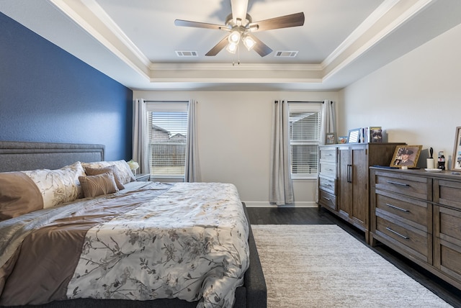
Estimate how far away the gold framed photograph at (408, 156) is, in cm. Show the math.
Edge pixels: (389, 166), (422, 146)
True span ≈ 46.7 cm
Apparent span = sqrt((422 - 389)^2 + (166 - 146)^2) = 39 px
Focal length ≈ 200 px
Depth = focal length * true span / apparent span = 200 * 46.7 / 39 = 239.5 cm
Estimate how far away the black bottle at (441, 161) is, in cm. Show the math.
Edge pixels: (442, 150), (442, 170)
True span ≈ 19.5 cm
Apparent span = 170 - 150 = 20 px
Depth = focal length * true span / apparent span = 200 * 19.5 / 20 = 195.0 cm
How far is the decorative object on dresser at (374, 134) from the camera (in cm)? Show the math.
Edge pixels: (375, 126), (375, 142)
True span ≈ 23.6 cm
Apparent span = 142 - 126 = 16 px
Depth = focal length * true span / apparent span = 200 * 23.6 / 16 = 295.0 cm
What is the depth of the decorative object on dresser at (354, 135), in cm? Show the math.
Edge pixels: (354, 129), (354, 143)
True span ≈ 24.1 cm
Apparent span = 143 - 129 = 14 px
Depth = focal length * true span / apparent span = 200 * 24.1 / 14 = 344.3 cm
